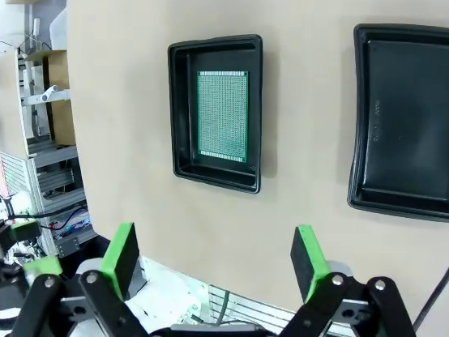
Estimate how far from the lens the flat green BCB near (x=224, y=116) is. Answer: That's 387 mm.
